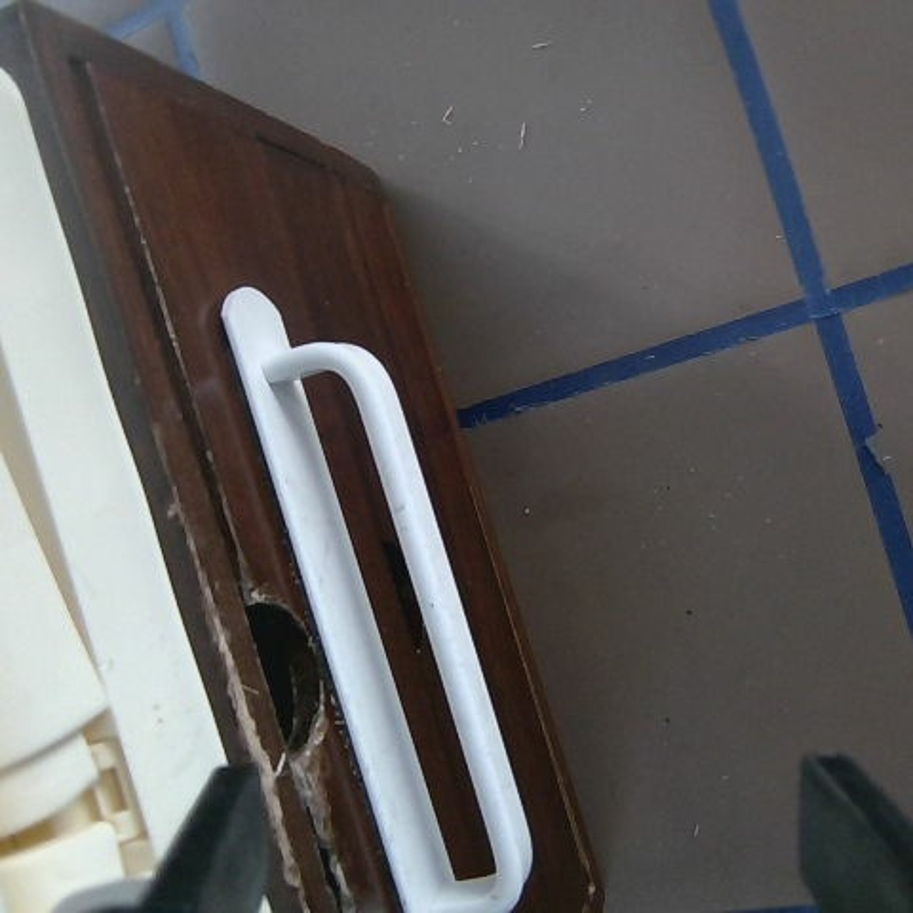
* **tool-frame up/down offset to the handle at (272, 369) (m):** up by 0.073
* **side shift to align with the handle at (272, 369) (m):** left by 0.063
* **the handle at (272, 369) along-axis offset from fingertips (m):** 0.086
